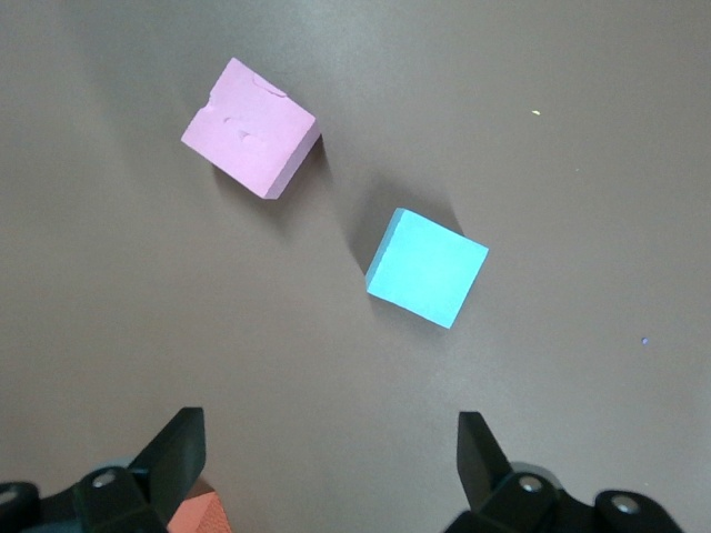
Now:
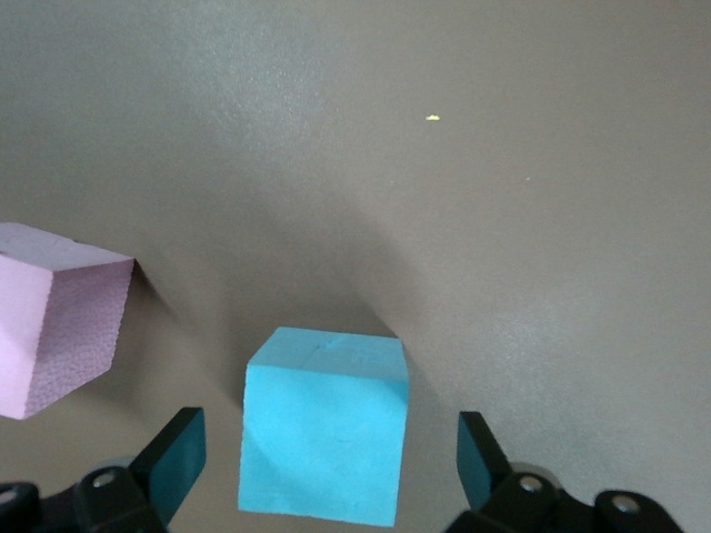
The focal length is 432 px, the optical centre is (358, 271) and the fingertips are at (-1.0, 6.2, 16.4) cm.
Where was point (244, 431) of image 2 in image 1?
[387, 248]
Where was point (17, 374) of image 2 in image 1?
[270, 171]
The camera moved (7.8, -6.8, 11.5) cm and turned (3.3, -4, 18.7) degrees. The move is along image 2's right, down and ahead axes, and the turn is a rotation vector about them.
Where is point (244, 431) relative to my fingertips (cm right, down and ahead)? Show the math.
Match in image 1: (387, 248)
Lens distortion: small
Corrected for the turn = (387, 248) rotated by (-3.3, 4, -18.7) degrees = (412, 259)
Shift in y = 259 - 431 = -172 px
Pixels from centre = 259 - 271 = -12 px
Depth = (focal length · move down - pixels from centre · move ahead) / shift = (432 · (-6.8) - (-12) · 11.5) / (-172) = (-2937.6 - (-138)) / (-172) = -2799.6 / (-172) = 16.3 cm
Right of the camera = (x - centre x) · depth / focal length = (244 - 358) · 16.3 / 432 = -4.3 cm
Down from the camera = (y - centre y) · depth / focal length = (431 - 271) · 16.3 / 432 = 6.0 cm
Offset = (right, down, depth) - fingertips = (-4.3, 6.0, 16.3) - (-1.0, 6.2, 16.4) = (-3.3, -0.2, -0.1) cm
Between the fingers? maybe
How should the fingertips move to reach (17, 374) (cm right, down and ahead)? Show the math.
Match in image 1: (270, 171)
Lens distortion: small
Corrected for the turn = (270, 171) rotated by (-3.3, 4, -18.7) degrees = (279, 225)
Shift in x = 279 - 17 = 262 px
Pixels from centre = 279 - 358 = -79 px
Depth = (focal length · move right - pixels from centre · move ahead) / shift = (432 · 7.8 - (-79) · 11.5) / 262 = (3369.6 - (-908.5)) / 262 = 4278.1 / 262 = 16.3 cm
Right of the camera ≈ -13.1 cm
Down from the camera ≈ 4.0 cm
Offset = (right, down, depth) - fingertips = (-13.1, 4.0, 16.3) - (-1.0, 6.2, 16.4) = (-12.1, -2.2, -0.1) cm
Between the fingers? no
